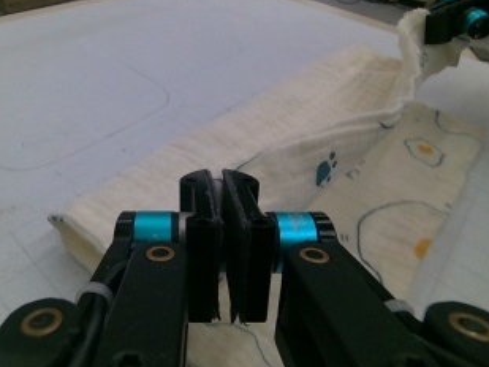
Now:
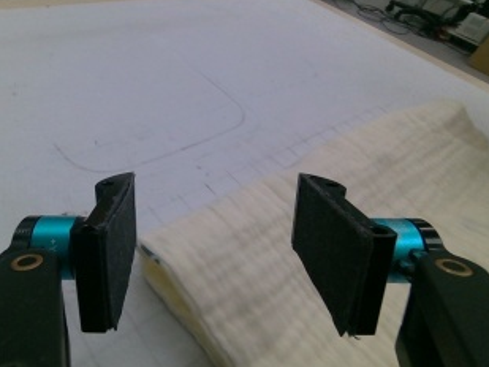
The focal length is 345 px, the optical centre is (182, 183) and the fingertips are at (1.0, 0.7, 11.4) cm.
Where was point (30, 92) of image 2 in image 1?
out of view
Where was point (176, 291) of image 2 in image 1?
[82, 238]
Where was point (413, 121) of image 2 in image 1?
[322, 69]
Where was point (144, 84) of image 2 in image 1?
[71, 85]
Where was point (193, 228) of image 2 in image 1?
[104, 192]
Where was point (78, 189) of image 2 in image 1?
[5, 188]
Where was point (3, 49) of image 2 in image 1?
out of view
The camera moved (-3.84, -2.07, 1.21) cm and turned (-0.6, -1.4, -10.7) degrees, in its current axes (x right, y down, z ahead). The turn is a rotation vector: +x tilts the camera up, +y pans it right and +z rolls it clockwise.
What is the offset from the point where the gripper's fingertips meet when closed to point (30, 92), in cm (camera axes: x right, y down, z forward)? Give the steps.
Same point in image 1: out of view, so can't triangulate
Estimated depth ≈ 23.6 cm
Right of the camera = (x - centre x) * depth / focal length = (30 - 182) * 23.6 / 345 = -10.4 cm
Down from the camera = (y - centre y) * depth / focal length = (92 - 183) * 23.6 / 345 = -6.2 cm
Offset = (right, down, depth) - fingertips = (-10.4, -6.2, 23.6) - (1.0, 0.7, 11.4) = (-11.4, -6.9, 12.2) cm
Between the fingers? no
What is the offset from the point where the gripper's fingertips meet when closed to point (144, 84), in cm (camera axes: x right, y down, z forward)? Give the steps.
Same point in image 1: (71, 85)
Lens distortion: small
Corrected for the turn = (71, 85) rotated by (0.6, 1.4, 10.7) degrees = (100, 64)
Shift in x = 100 - 144 = -44 px
Pixels from centre = 100 - 182 = -82 px
Depth = (focal length * move right - pixels from centre * move ahead) / shift = (345 * (-3.84) - (-82) * 1.21) / (-44) = (-1324.8 - (-99.22)) / (-44) = -1225.58 / (-44) = 27.9 cm
Right of the camera = (x - centre x) * depth / focal length = (144 - 182) * 27.9 / 345 = -3.1 cm
Down from the camera = (y - centre y) * depth / focal length = (84 - 183) * 27.9 / 345 = -8.0 cm
Offset = (right, down, depth) - fingertips = (-3.1, -8.0, 27.9) - (1.0, 0.7, 11.4) = (-4.1, -8.7, 16.5) cm
Between the fingers? no
